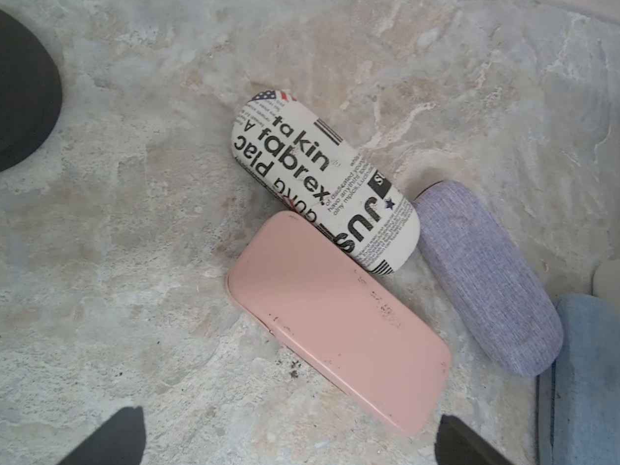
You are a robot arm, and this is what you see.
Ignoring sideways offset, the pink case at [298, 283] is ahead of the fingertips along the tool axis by 11.4 cm.
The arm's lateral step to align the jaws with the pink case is 0.3 cm right.
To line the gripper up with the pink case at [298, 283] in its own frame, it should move 0.3 cm right and 3.8 cm down.
